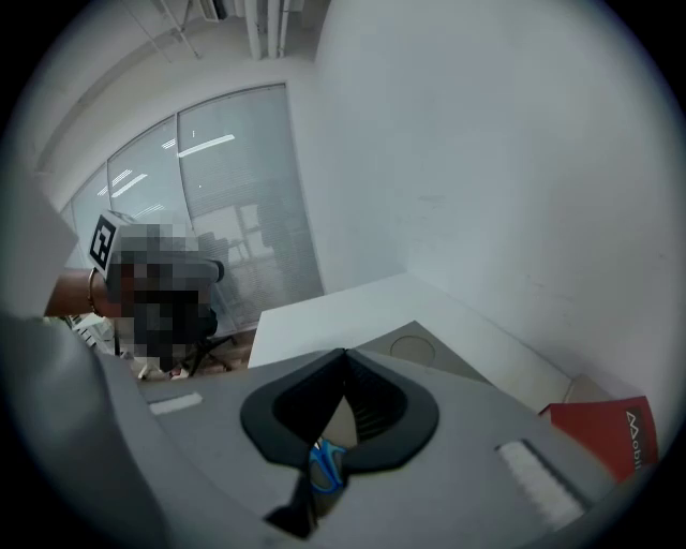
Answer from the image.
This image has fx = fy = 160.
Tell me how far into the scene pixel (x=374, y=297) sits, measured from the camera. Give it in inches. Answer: Close to 21.2 in.
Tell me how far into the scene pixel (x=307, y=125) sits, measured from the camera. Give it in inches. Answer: Close to 42.3 in.
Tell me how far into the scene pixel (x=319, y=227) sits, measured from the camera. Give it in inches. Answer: Close to 56.7 in.
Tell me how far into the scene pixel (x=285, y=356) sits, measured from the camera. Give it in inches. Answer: Close to 13.7 in.
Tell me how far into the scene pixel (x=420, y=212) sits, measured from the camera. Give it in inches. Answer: Close to 19.4 in.
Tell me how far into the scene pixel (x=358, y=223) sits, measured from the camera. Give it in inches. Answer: Close to 40.7 in.
